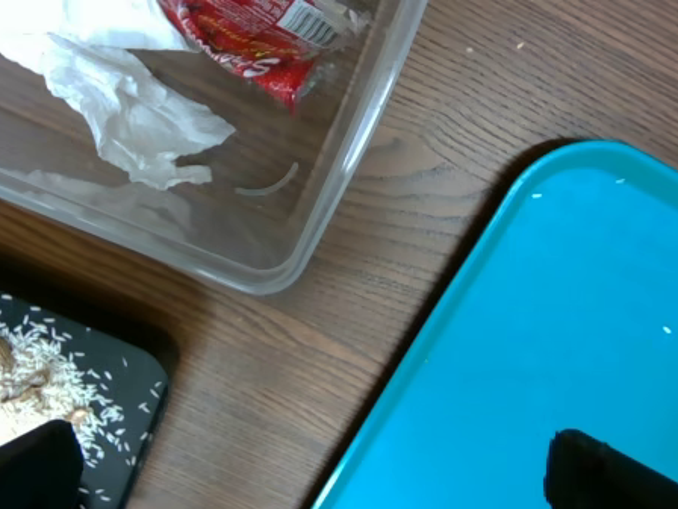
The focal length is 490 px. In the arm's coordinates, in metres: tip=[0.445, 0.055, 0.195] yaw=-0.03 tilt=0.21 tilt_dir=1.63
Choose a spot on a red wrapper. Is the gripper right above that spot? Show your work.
Red wrapper: pixel (264, 37)
Going straight down, the gripper lands at: (321, 248)
Offset right in the image ≈ -0.027 m
Offset up in the image ≈ 0.106 m
Image right, in the arm's axes = (cos(yaw), sin(yaw)) = (cos(-0.03), sin(-0.03)) = (1.000, -0.030)
Image up, in the arm's axes = (-sin(yaw), cos(yaw)) = (0.030, 1.000)
Move = offset right * image right + offset up * image up = -0.027 * (1.000, -0.030) + 0.106 * (0.030, 1.000) = (-0.024, 0.107) m
Target = tip + move = (0.445, 0.055) + (-0.024, 0.107) = (0.421, 0.162) m
Distance to move = sqrt((-0.024)^2 + 0.107^2) = 0.110 m
Lined up (within 0.02 m)? 0.110 >= 0.02, so no
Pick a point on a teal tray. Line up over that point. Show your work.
Teal tray: pixel (610, 331)
Going straight down, the gripper lands at: (321, 248)
Offset right in the image ≈ 0.173 m
Offset up in the image ≈ -0.047 m
Image right, in the arm's axes = (cos(yaw), sin(yaw)) = (cos(-0.03), sin(-0.03)) = (1.000, -0.030)
Image up, in the arm's axes = (-sin(yaw), cos(yaw)) = (0.030, 1.000)
Move = offset right * image right + offset up * image up = 0.173 * (1.000, -0.030) + (-0.047) * (0.030, 1.000) = (0.172, -0.052) m
Target = tip + move = (0.445, 0.055) + (0.172, -0.052) = (0.617, 0.003) m
Distance to move = sqrt(0.172^2 + (-0.052)^2) = 0.180 m
Lined up to begin with (within 0.02 m)? 0.180 >= 0.02, so no
